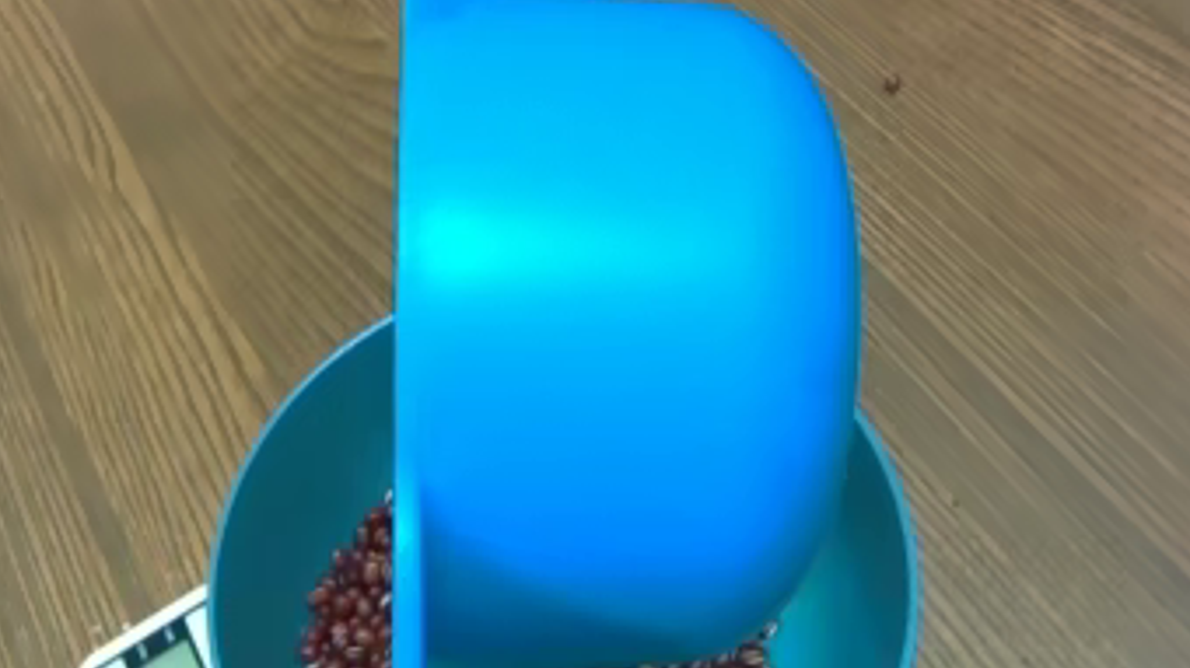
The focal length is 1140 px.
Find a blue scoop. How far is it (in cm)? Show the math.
Pixel: (631, 246)
Edge pixels: (397, 463), (841, 469)
Apparent span = √((841 - 397)² + (469 - 463)²) = 444 px
Physical span ≈ 4.1 cm
Distance from the camera = focal length × physical span / apparent span = 1140 × 4.1 / 444 = 10.5 cm
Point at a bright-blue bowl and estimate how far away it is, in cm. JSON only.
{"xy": [320, 470], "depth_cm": 31.9}
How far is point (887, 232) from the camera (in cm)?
41.9
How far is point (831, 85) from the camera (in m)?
0.45
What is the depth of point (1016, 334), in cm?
39.2
